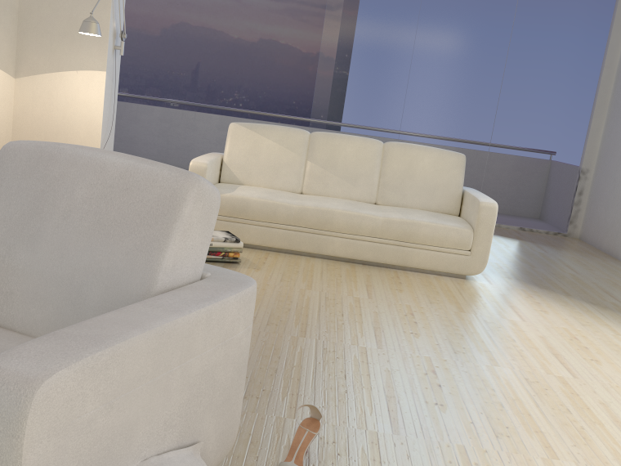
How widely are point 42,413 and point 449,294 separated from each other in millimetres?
3715

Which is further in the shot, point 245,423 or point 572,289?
point 572,289

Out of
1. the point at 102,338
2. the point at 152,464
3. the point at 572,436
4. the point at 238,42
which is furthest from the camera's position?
the point at 238,42

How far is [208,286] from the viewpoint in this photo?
5.76 feet

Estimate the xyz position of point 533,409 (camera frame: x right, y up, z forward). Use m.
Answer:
(0.87, -0.69, 2.85)

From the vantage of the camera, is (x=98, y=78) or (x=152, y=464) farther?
(x=98, y=78)

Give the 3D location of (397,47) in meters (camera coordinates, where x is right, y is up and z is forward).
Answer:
(0.93, 1.99, 7.95)

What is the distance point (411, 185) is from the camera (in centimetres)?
558

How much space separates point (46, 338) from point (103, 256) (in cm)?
48

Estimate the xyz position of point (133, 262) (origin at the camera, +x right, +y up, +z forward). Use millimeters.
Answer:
(-420, -71, 1702)

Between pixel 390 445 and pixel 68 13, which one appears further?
pixel 68 13

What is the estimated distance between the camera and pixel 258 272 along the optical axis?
176 inches

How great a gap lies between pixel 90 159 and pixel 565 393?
2.25 metres

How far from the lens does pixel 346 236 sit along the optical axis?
16.7ft

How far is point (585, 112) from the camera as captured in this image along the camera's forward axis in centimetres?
801

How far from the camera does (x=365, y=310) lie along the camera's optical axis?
3.95 metres

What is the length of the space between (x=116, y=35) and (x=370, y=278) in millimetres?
2795

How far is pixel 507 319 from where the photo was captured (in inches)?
165

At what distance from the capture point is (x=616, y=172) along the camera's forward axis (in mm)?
7442

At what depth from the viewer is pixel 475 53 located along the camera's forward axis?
7.93 meters

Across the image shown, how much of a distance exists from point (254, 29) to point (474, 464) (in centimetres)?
1224

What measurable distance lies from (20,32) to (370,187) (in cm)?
292

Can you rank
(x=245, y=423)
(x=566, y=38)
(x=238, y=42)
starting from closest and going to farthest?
(x=245, y=423), (x=566, y=38), (x=238, y=42)
